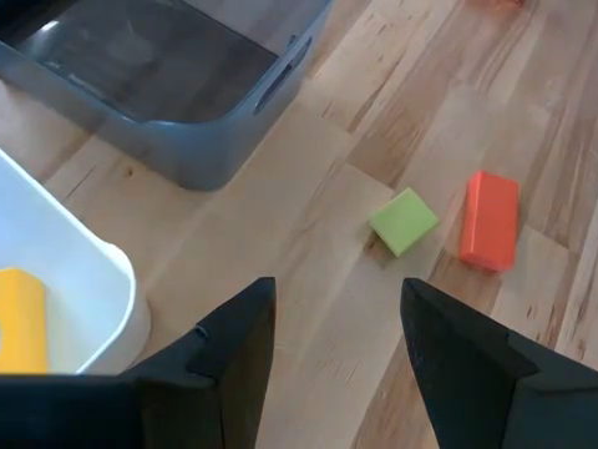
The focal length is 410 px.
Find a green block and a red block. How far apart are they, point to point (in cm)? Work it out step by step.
Green block: at (406, 218), depth ≈ 24.5 cm
Red block: at (492, 200), depth ≈ 26.2 cm
Difference in the image plane ≈ 6.2 cm
Depth difference = 26.2 − 24.5 = 1.7 cm
Total distance = √(difference in the image plane² + depth difference²) = √(6.2² + 1.7²) = 6.4 cm
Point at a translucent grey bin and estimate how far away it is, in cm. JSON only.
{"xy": [173, 74], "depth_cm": 27.6}
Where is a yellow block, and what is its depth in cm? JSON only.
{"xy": [4, 292], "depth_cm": 18.7}
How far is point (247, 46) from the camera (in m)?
0.29
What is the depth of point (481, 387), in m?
0.07
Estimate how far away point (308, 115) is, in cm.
28.1
